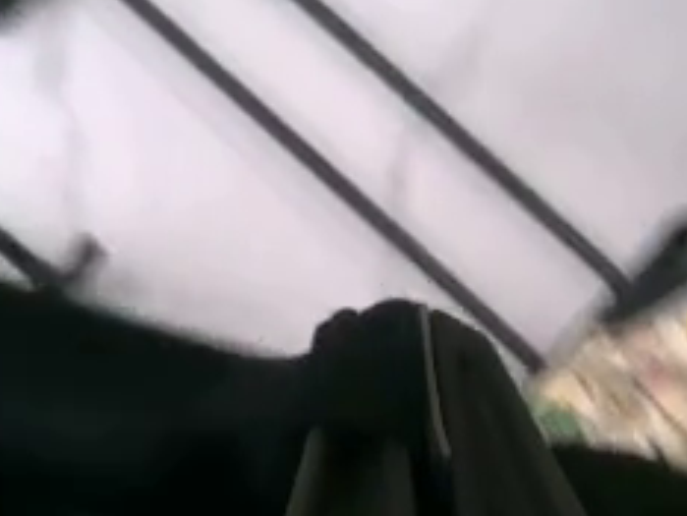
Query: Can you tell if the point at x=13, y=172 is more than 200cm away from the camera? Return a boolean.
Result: false
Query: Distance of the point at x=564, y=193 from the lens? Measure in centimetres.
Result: 110.6
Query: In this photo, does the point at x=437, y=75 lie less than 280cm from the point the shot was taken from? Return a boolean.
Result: true
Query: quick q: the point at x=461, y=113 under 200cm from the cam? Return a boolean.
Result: true
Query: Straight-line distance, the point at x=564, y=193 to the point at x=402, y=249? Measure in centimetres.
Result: 20.8
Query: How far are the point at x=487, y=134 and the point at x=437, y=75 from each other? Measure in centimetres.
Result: 8.9
